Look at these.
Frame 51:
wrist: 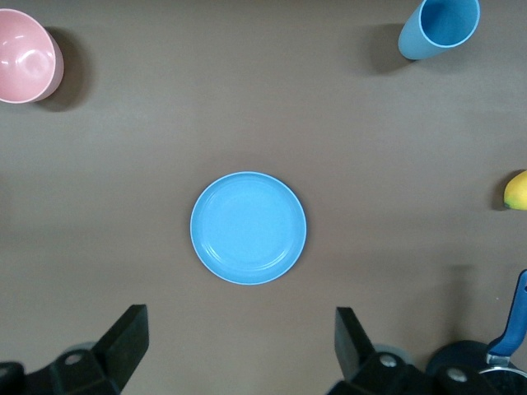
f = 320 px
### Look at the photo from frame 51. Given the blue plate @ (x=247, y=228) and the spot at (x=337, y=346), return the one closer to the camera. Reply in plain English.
Pretty sure it's the spot at (x=337, y=346).

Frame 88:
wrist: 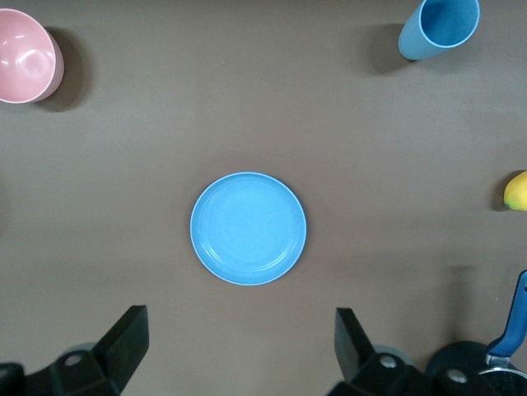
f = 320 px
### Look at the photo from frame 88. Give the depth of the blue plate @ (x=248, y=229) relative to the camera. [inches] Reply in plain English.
About 22.3 inches from the camera.

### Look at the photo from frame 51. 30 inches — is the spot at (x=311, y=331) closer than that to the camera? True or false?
true

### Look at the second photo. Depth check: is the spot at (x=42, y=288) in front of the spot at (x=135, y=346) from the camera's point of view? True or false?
false

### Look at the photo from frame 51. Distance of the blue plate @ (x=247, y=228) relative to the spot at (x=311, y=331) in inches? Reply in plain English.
Best guess: 9.1 inches.

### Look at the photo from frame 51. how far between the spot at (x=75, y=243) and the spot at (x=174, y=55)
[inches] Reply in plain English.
That's roughly 15.1 inches.

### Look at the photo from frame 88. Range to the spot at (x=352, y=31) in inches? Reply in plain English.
It's about 20.4 inches away.

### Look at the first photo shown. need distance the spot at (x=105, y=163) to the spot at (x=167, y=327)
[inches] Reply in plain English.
Close to 12.9 inches.

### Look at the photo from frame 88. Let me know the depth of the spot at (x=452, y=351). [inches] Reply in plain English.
Around 23.0 inches.

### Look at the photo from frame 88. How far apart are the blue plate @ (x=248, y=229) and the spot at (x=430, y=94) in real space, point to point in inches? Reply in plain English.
That's roughly 15.1 inches.

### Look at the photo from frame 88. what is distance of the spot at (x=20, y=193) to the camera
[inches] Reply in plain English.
22.5 inches, roughly.

